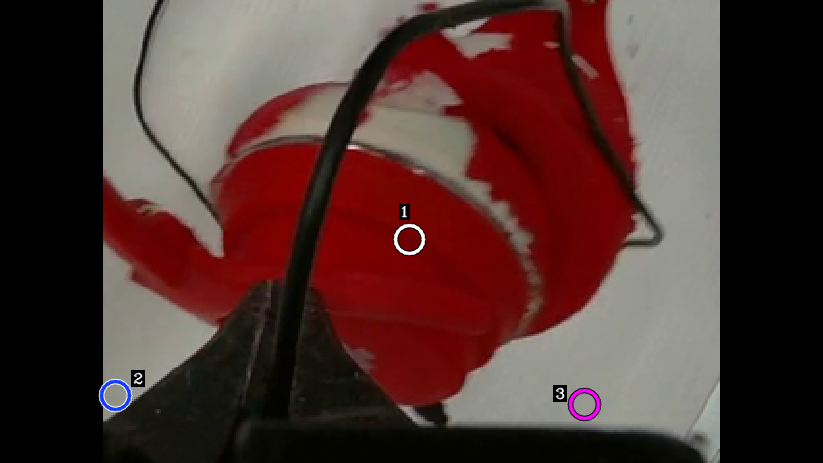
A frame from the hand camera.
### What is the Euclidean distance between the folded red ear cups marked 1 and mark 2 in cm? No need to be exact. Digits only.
23

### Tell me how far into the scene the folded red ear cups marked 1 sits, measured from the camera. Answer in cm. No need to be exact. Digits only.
16

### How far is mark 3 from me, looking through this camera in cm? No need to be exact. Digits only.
36

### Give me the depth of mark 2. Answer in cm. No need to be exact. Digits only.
33

